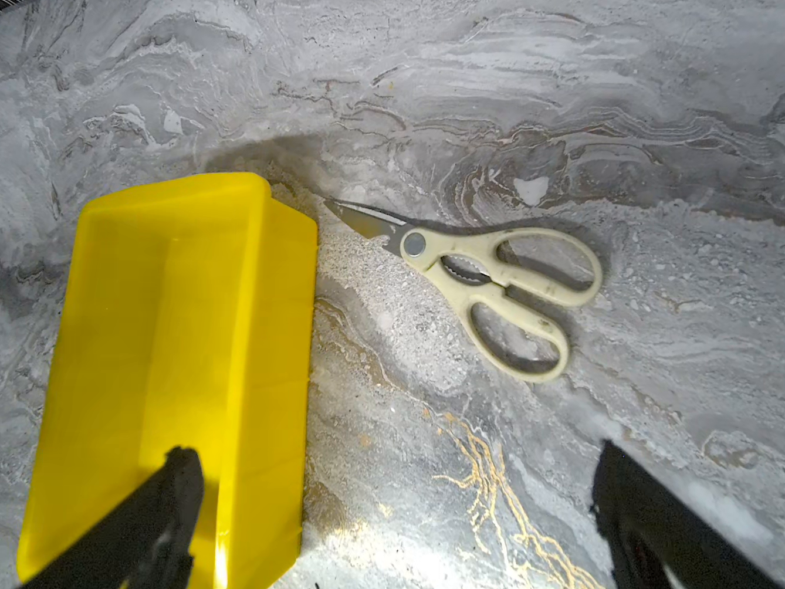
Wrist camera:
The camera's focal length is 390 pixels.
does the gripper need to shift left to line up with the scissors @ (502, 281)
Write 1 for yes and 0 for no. 0
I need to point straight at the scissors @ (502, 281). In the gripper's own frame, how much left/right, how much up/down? right: 0.063 meters; down: 0.037 meters
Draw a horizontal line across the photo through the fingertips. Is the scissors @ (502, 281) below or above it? above
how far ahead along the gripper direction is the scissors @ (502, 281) approx. 0.142 meters
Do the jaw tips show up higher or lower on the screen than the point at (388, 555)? higher
